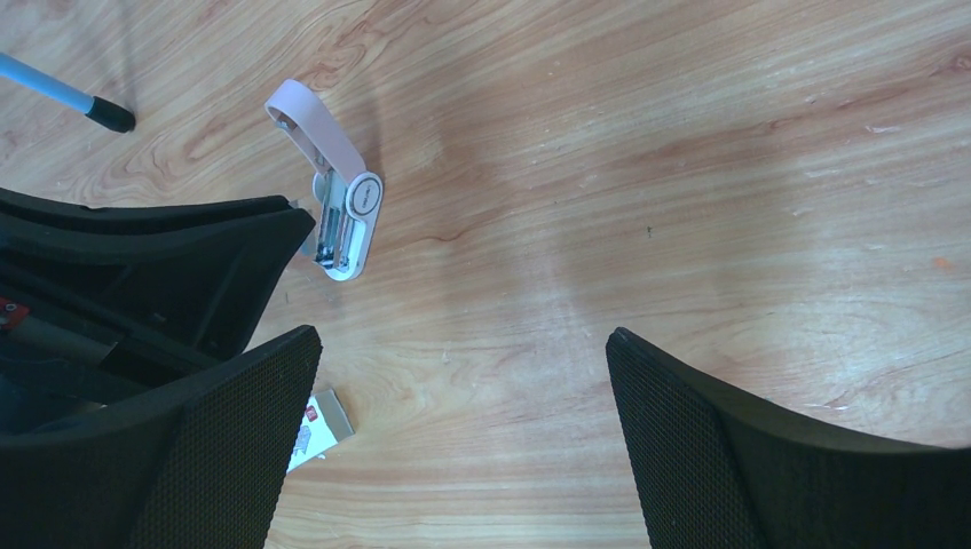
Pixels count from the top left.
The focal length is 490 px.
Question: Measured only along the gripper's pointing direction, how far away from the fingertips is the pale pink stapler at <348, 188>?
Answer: Looks like 114 millimetres.

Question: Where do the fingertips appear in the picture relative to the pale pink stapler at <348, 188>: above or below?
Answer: In the picture, the fingertips are below the pale pink stapler at <348, 188>.

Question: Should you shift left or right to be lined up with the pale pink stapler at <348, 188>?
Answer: Left for the pale pink stapler at <348, 188>.

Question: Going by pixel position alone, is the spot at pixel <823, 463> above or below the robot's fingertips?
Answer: The spot at pixel <823, 463> appears below the robot's fingertips in the picture.

